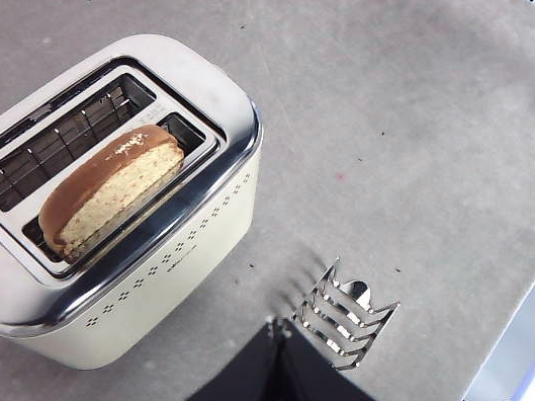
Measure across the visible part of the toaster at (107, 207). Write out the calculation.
True span ≈ 21.2 cm
Edge pixels: (16, 105), (186, 295)
Span in pixels = √((186 - 16)² + (295 - 105)²) = 255 px
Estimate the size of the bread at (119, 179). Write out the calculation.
True span ≈ 10.2 cm
Edge pixels: (44, 239), (173, 136)
Span in pixels = √((173 - 44)² + (239 - 136)²) = 165 px
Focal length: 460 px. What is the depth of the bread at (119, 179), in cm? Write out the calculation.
Distance = focal length · true span / span in pixels = 460 · 10.2 / 165 = 28.4 cm
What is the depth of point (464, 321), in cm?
50.5
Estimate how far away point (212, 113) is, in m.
0.36
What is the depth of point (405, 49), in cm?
64.7
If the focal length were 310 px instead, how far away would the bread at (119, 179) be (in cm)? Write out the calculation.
Distance = focal length · true span / span in pixels = 310 · 10.2 / 165 = 19.2 cm
